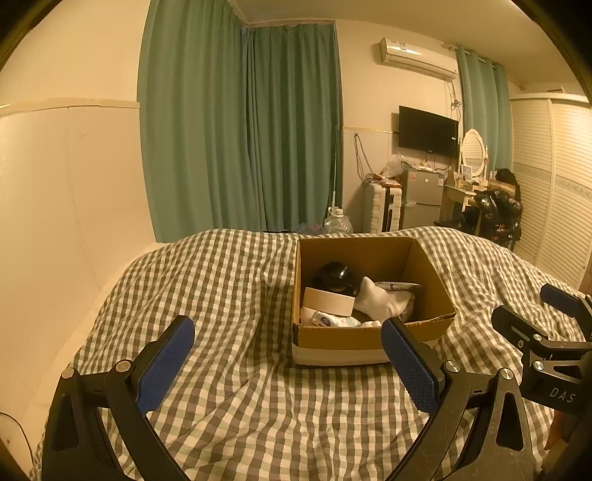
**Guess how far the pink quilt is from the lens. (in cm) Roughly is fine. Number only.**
Not in this picture.

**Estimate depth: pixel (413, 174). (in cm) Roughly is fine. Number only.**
173

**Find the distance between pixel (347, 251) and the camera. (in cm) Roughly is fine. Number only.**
38

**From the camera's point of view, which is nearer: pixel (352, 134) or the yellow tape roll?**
Can't see any yellow tape roll.

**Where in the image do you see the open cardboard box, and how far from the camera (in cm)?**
(343, 338), 23 cm

